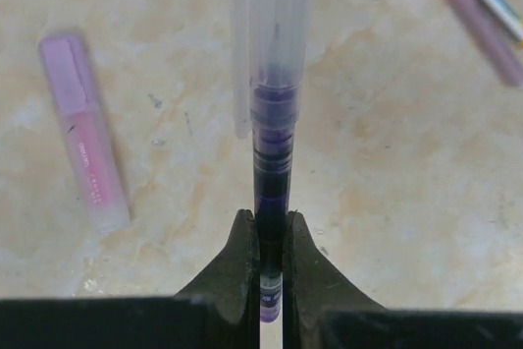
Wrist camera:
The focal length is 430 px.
Operator: If you ran a tape measure from the lens to each object, which of the pink pen cap at pixel (x=85, y=135) or the black pen at pixel (x=271, y=168) would give the larger reading?
Robot: the pink pen cap
Operator: With focus locked on the black pen at pixel (x=271, y=168), does the pink pen cap at pixel (x=85, y=135) sit behind the focus or in front of the focus?
Robot: behind the focus
Operator: Would lifting the pink pen cap at pixel (x=85, y=135) straight up in the picture leave it on the right side of the image?
Robot: no
